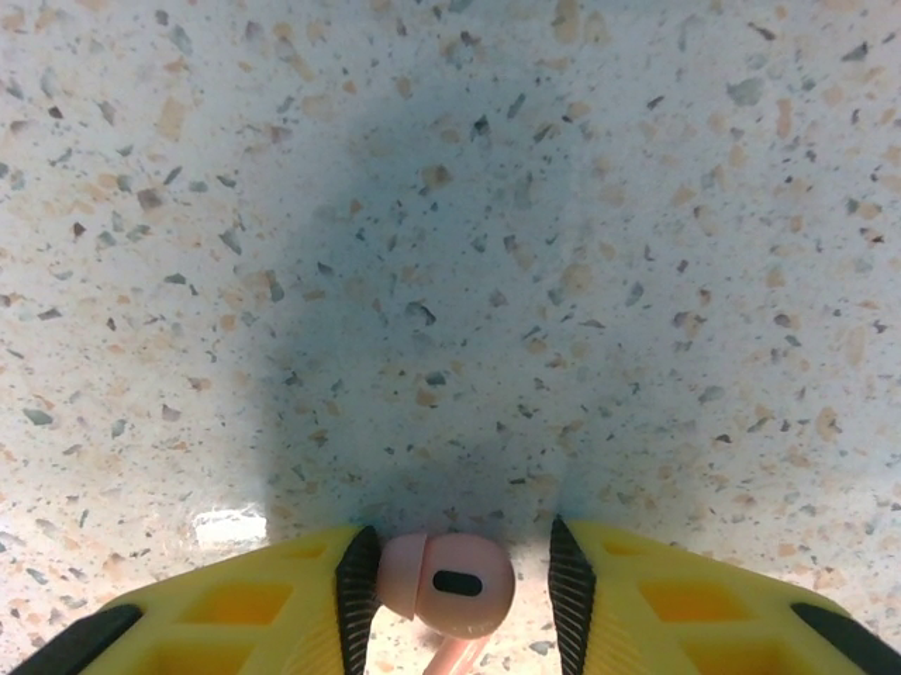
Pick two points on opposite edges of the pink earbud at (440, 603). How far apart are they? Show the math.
Physical size ~ 2.0 cm
Opposite edges: (385, 603), (510, 603)
Size in pixels = 510 - 385 = 125 px
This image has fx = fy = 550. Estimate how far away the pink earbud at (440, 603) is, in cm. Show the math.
Distance from the camera = focal length * physical size / size in pixels = 550 * 2.0 / 125 = 8.8 cm
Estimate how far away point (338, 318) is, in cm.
8.2
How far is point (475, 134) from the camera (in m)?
0.075
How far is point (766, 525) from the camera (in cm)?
9.1
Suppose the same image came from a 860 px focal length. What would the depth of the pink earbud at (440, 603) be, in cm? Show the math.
Distance from the camera = focal length * physical size / size in pixels = 860 * 2.0 / 125 = 13.8 cm
